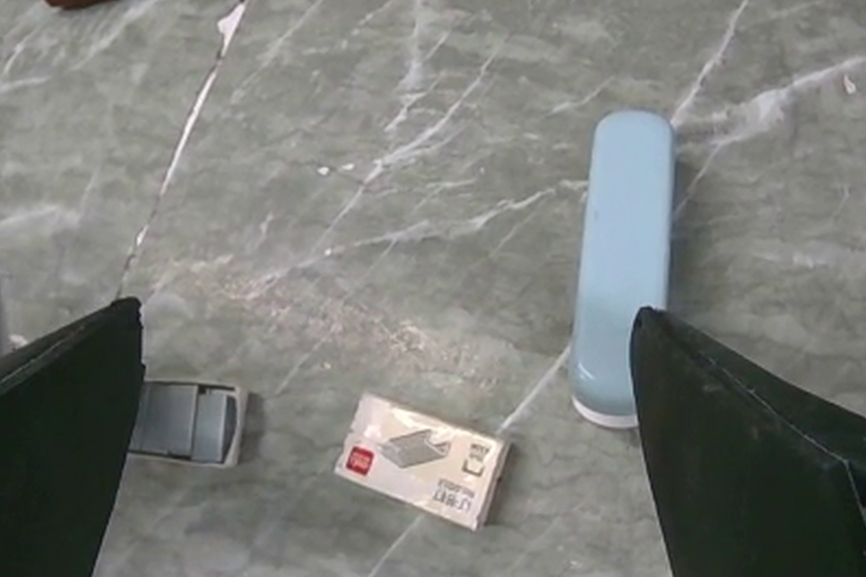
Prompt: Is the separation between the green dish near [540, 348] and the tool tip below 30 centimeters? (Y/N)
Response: no green dish in this image

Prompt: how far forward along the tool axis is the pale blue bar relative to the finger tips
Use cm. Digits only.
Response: 8.5

